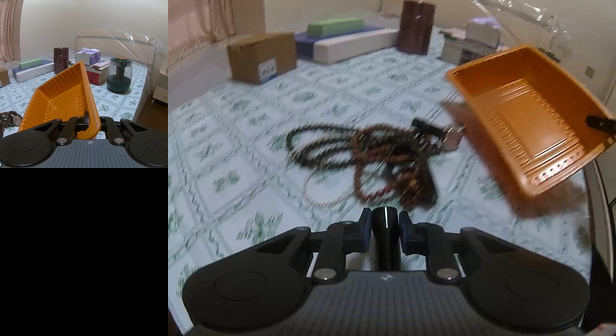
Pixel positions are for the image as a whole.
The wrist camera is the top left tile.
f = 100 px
camera range to the tissue box at (88, 56) (cm): 47.5
camera-to-bed at (111, 103) distance (cm): 36.3
more distant: the wristwatch at (16, 119) or the dark brown flask at (61, 60): dark brown flask
3D distance between pixel (131, 20) and the dark brown flask at (61, 60) (cm): 143.1
the orange plastic tray at (59, 98)/pixel (155, 66) farther from lens: pixel (155, 66)
viewer distance to pixel (106, 94) (cm): 42.3
pixel (59, 83) camera depth (cm): 30.1
depth order pixel (127, 61) vs pixel (136, 20) - farther: pixel (136, 20)
